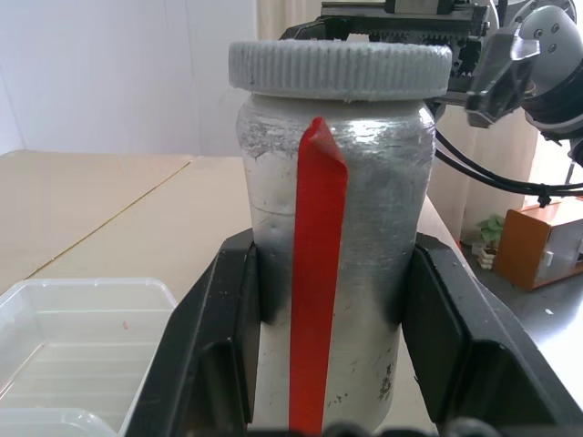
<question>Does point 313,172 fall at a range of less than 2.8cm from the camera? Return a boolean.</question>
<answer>False</answer>
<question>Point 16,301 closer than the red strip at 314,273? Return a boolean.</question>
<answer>False</answer>
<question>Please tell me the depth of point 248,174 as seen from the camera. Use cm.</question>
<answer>7.8cm</answer>
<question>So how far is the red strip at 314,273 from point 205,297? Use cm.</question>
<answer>2.2cm</answer>
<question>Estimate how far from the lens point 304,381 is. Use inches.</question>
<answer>3.3in</answer>
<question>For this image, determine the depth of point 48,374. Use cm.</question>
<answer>23.2cm</answer>
